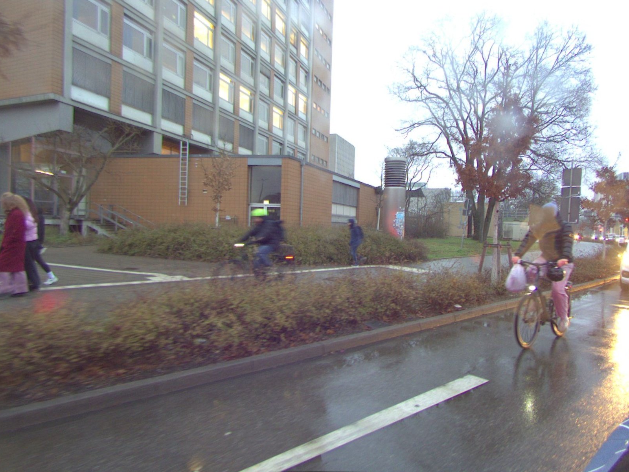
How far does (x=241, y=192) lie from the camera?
2244 centimetres

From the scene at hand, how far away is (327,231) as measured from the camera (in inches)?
593

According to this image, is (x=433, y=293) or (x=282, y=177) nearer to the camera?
(x=433, y=293)

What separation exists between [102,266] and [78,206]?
16.9 metres

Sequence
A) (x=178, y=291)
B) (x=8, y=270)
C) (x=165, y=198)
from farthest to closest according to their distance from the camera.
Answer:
(x=165, y=198) > (x=8, y=270) > (x=178, y=291)

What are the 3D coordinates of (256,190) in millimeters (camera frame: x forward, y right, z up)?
(23405, -3484, 2588)

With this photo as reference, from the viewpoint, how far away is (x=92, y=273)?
10.2 m

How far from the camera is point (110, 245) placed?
16192mm

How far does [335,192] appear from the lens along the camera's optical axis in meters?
28.1

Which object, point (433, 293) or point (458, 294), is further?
point (458, 294)

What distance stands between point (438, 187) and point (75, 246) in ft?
120

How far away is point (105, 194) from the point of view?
989 inches

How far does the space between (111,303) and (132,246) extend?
967 centimetres

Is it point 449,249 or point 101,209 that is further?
point 101,209

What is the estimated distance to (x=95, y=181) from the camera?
25.4 metres

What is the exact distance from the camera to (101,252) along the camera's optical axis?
1572cm

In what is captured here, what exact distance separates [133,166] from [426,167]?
53.4m

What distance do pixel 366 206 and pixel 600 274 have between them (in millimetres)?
21598

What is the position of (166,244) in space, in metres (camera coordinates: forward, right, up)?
(14.73, -5.57, -0.30)

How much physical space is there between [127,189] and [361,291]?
22060mm

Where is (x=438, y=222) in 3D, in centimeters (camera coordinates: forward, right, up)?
(4350, 1385, 143)

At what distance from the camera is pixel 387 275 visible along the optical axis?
26.6ft

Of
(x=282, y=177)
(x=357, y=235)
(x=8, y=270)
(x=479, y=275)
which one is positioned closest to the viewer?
(x=8, y=270)
